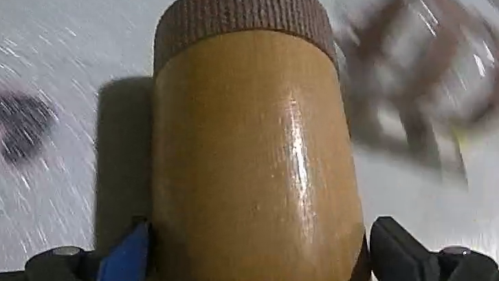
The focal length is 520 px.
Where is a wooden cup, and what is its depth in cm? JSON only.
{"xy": [257, 213], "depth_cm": 13.2}
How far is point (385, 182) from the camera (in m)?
0.28
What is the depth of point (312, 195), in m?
0.14
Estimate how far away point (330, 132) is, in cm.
15.1
